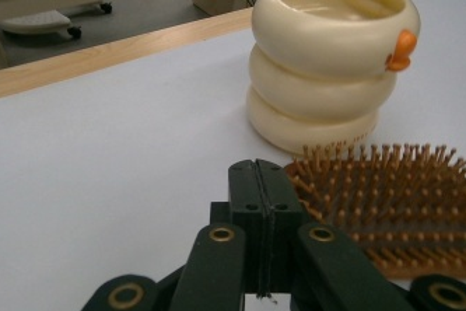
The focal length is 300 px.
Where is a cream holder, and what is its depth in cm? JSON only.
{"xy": [335, 45], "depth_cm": 16.3}
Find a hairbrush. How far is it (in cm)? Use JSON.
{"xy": [409, 198], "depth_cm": 17.1}
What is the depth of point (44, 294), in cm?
16.3
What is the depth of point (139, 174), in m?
0.22
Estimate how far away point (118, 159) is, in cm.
23.0
